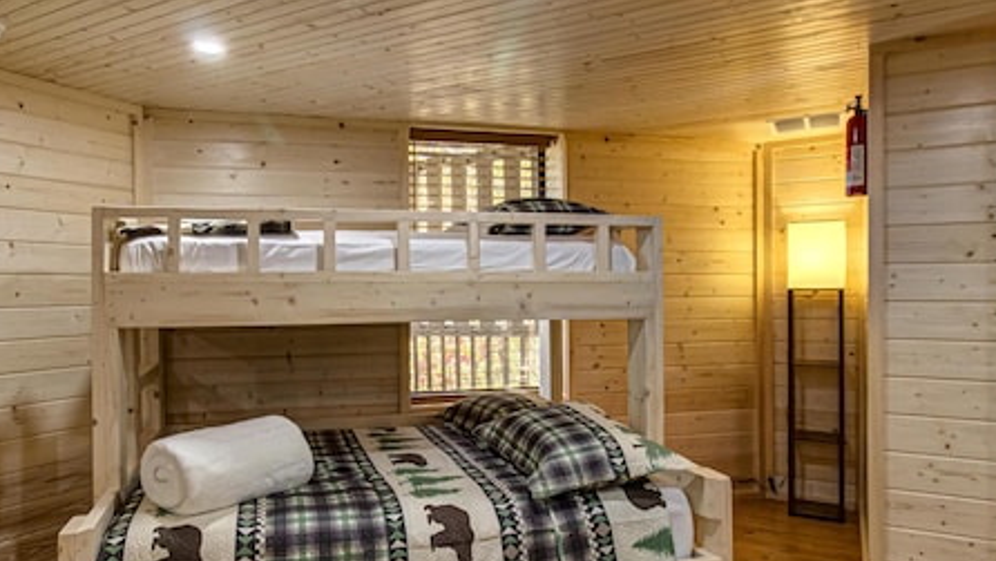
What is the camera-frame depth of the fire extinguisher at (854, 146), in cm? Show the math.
Edge pixels: (856, 95), (856, 196)
True size across the line of sight ≈ 39.2 cm
Apparent size = 196 − 95 = 101 px
Focal length ≈ 790 px
Distance from the camera = focal length × true size ÷ apparent size = 790 × 39.2 ÷ 101 = 306.6 cm
